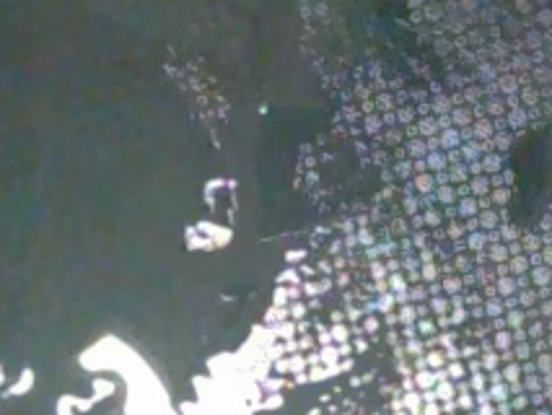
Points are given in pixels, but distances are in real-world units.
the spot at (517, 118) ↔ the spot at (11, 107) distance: 5.1 inches.
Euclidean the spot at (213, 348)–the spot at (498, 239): 3.2 inches.
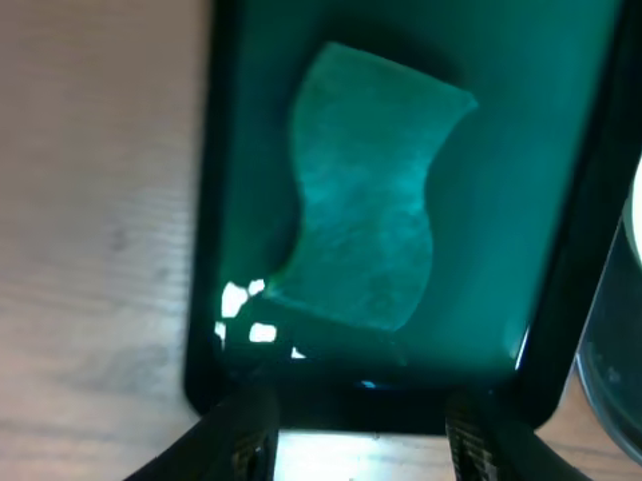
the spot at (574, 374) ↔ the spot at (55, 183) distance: 12.0 inches.
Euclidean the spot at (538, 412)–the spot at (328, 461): 5.0 inches.
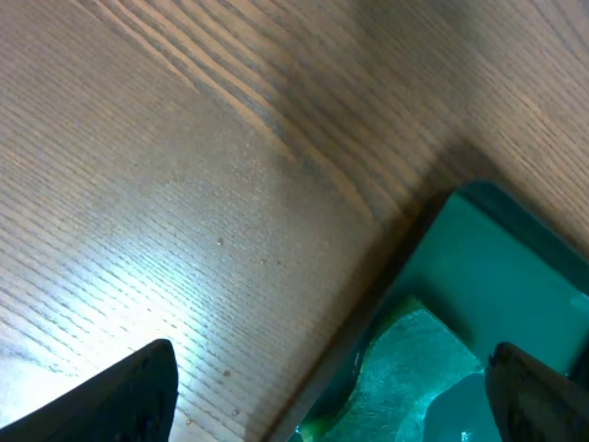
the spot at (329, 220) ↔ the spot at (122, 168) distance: 5.2 inches.
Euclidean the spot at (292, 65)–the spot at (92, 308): 7.7 inches.
